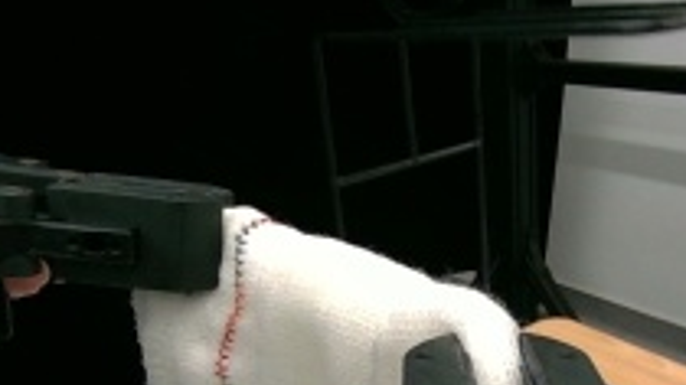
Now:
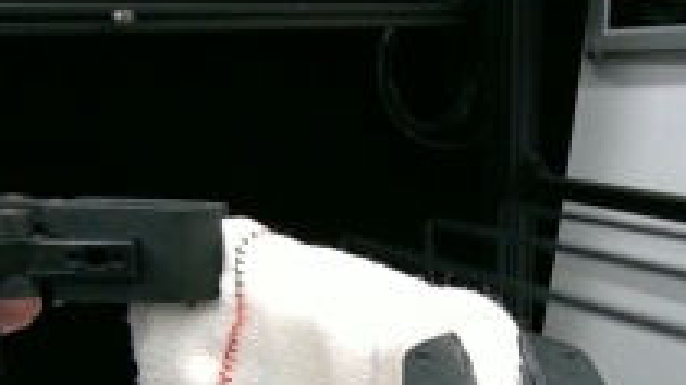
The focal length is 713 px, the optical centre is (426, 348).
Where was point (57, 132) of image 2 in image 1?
[47, 34]
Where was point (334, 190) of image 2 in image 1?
[331, 87]
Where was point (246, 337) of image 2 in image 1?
moved
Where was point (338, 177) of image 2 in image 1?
[333, 73]
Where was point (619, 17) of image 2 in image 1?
out of view
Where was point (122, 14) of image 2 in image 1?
out of view
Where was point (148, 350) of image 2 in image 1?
moved
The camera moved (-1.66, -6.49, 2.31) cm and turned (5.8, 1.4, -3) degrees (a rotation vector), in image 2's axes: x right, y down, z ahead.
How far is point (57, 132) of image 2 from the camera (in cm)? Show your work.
Same point in image 1: (47, 34)
Lens distortion: small
Corrected for the turn = (47, 34) rotated by (-5.8, -1.4, 3) degrees = (55, 94)
Shift in y = 94 - 132 = -38 px
Pixels from centre = 94 - 348 = -254 px
Depth = (focal length × move down - pixels from centre × move ahead) / shift = (713 × (-6.49) - (-254) × 2.31) / (-38) = (-4627.37 - (-586.74)) / (-38) = -4040.63 / (-38) = 106.3 cm
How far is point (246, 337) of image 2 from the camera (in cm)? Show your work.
Same point in image 1: it moved, so can't triangulate
Depth by eye ≈ 17.9 cm
